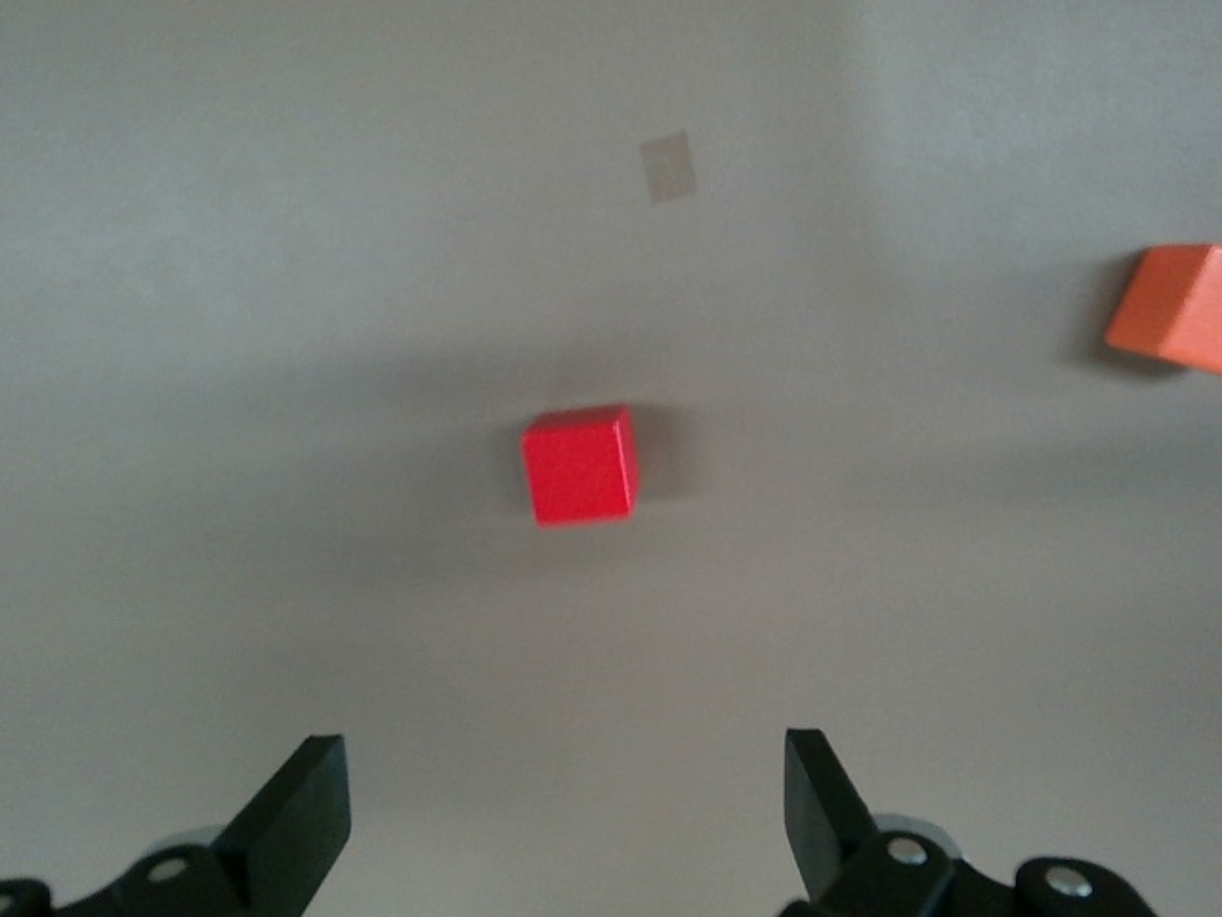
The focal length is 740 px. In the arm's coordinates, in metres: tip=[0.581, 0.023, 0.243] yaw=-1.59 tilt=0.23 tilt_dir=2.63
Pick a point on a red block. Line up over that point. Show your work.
Red block: at (579, 453)
Spot straight below the gripper: (649, 445)
Offset right in the image ~ -0.031 m
Offset up in the image ~ 0.007 m
Image right, in the arm's axes = (cos(yaw), sin(yaw)) = (cos(-1.59), sin(-1.59)) = (-0.019, -1.000)
Image up, in the arm's axes = (-sin(yaw), cos(yaw)) = (1.000, -0.019)
Move = offset right * image right + offset up * image up = -0.031 * (-0.019, -1.000) + 0.007 * (1.000, -0.019) = (0.008, 0.031) m
New position = tip + move = (0.581, 0.023) + (0.008, 0.031) = (0.589, 0.054) m
Distance to move = sqrt(0.008**2 + 0.031**2) = 0.032 m
Lined up before moving (within 0.02 m)? 0.032 >= 0.02, so no
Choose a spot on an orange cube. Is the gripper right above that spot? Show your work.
Orange cube: at (1169, 316)
Spot straight below the gripper: (649, 445)
Offset right in the image ~ 0.235 m
Offset up in the image ~ 0.073 m
Image right, in the arm's axes = (cos(yaw), sin(yaw)) = (cos(-1.59), sin(-1.59)) = (-0.019, -1.000)
Image up, in the arm's axes = (-sin(yaw), cos(yaw)) = (1.000, -0.019)
Move = offset right * image right + offset up * image up = 0.235 * (-0.019, -1.000) + 0.073 * (1.000, -0.019) = (0.069, -0.236) m
New position = tip + move = (0.581, 0.023) + (0.069, -0.236) = (0.650, -0.213) m
Distance to move = sqrt(0.069**2 + (-0.236)**2) = 0.246 m
Lined up (within 0.02 m)? 0.246 >= 0.02, so no
